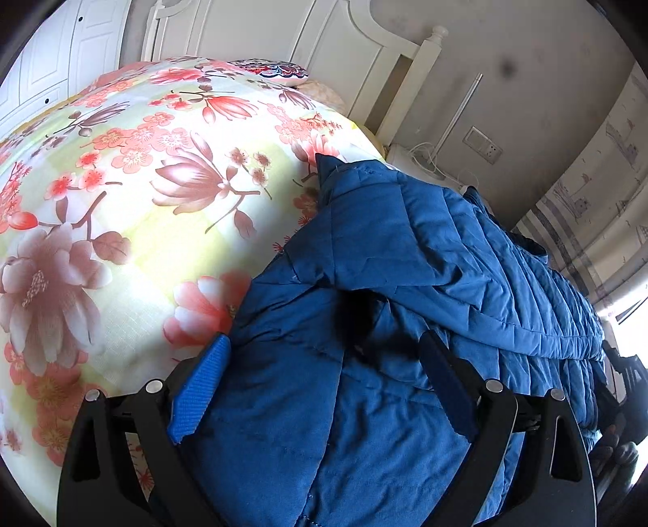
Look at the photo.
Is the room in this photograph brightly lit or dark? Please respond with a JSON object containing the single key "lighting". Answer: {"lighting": "brightly lit"}
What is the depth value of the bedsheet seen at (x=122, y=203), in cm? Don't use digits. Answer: Ten centimetres.
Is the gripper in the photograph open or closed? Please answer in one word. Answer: Open
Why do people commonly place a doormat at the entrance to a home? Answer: A doormat allows people to wipe dirt and moisture from their shoes before entering.
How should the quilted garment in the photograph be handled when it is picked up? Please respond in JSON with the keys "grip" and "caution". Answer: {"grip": "Grasp a fold of the fabric firmly but gently.", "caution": "Lift slowly and avoid snagging or tearing the outer material."}
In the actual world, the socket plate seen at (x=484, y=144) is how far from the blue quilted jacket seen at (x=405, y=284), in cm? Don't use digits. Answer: One hundred ten centimetres.
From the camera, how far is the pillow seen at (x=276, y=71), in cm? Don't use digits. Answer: Sixty centimetres.
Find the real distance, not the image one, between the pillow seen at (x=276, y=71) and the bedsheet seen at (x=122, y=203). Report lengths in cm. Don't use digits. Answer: Seventy-seven centimetres.
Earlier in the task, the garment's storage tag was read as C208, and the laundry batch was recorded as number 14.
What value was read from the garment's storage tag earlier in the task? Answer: The tag read C208.
